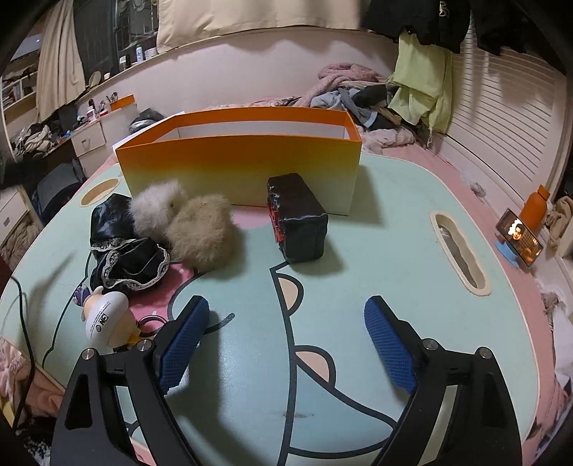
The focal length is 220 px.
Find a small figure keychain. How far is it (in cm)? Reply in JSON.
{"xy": [107, 319], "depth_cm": 7.7}
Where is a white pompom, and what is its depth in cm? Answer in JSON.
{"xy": [157, 207], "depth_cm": 13.3}
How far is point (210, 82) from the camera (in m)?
1.089
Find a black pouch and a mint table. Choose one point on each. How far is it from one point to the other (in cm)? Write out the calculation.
Black pouch: pixel (300, 218), depth ~ 12.2 cm
Mint table: pixel (394, 222), depth ~ 17.7 cm
Gap in the image plane ~ 8.7 cm
Depth gap = 17.7 - 12.2 = 5.5 cm
Distance = sqrt(gap in the image plane**2 + depth gap**2) = sqrt(8.7**2 + 5.5**2) = 10.3 cm
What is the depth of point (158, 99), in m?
1.120
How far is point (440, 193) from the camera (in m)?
0.219
